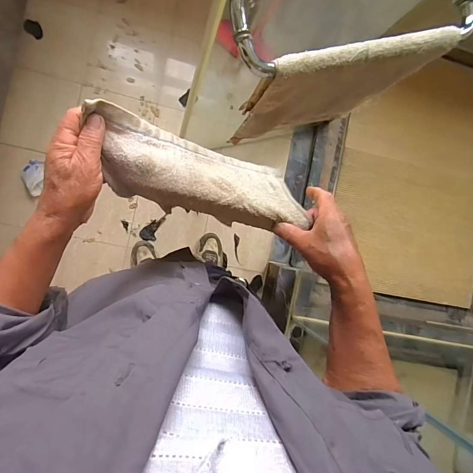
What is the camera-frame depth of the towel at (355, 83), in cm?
72.8
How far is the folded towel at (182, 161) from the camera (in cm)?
46.7
